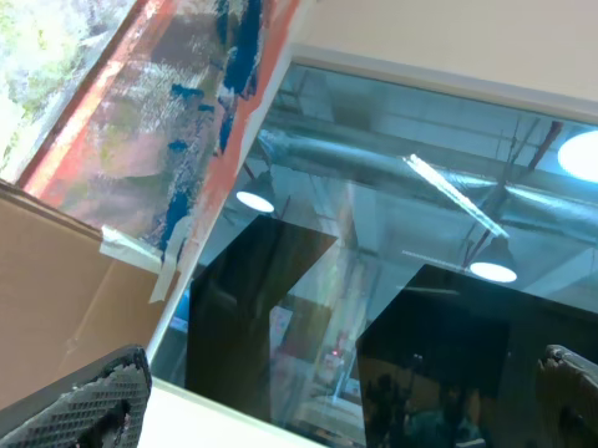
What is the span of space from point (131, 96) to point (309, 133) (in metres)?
0.49

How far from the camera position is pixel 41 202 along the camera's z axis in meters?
0.58

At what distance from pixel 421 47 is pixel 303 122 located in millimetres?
372

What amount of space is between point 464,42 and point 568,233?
551 millimetres

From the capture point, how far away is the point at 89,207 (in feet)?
2.17

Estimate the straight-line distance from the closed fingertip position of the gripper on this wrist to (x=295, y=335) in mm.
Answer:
829

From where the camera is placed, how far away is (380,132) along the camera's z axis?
104.5cm

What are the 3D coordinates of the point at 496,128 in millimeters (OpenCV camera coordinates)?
(509, -246, 997)

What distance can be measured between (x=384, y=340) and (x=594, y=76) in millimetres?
816

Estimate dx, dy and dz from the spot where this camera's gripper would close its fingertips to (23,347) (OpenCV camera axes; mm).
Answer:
(-399, 143, 517)

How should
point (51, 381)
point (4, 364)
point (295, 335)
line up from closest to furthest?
point (4, 364)
point (51, 381)
point (295, 335)

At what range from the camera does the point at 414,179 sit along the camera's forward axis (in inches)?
38.54

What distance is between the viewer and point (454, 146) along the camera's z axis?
1.00 m

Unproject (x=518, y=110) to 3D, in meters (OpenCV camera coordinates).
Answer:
(0.573, -0.298, 1.001)

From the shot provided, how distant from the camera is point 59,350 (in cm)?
67.6

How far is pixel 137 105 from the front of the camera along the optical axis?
2.286 feet

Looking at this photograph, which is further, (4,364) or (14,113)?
(4,364)

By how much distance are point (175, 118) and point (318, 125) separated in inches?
16.18

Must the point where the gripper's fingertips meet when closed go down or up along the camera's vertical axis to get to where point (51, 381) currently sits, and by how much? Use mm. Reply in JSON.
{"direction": "down", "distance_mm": 216}

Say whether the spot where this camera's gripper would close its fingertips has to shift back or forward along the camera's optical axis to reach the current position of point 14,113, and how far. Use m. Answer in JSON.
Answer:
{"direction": "forward", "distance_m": 0.430}

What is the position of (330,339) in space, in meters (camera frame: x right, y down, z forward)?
(0.070, 0.251, 0.878)

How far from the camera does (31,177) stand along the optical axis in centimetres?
56.5

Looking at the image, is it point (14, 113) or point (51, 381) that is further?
point (51, 381)

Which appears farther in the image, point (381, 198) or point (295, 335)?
point (381, 198)

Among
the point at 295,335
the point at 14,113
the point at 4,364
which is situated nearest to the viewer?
the point at 14,113

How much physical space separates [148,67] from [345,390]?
712 mm

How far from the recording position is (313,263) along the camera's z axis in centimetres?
94.7
